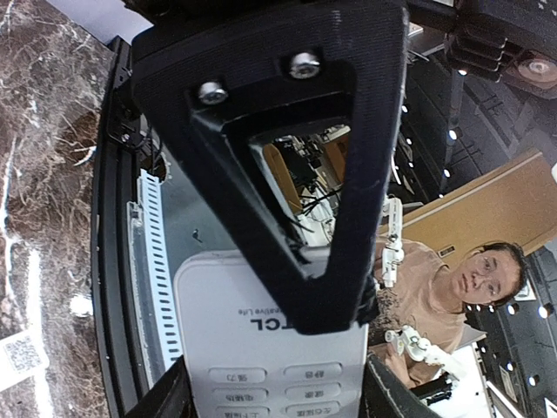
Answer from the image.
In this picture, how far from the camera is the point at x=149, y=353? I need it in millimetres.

297mm

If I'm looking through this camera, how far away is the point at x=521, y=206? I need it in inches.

73.3in

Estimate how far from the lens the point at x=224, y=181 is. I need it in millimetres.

71mm

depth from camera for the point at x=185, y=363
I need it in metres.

0.079m

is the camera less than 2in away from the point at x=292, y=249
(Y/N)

N

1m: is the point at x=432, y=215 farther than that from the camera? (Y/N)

Y

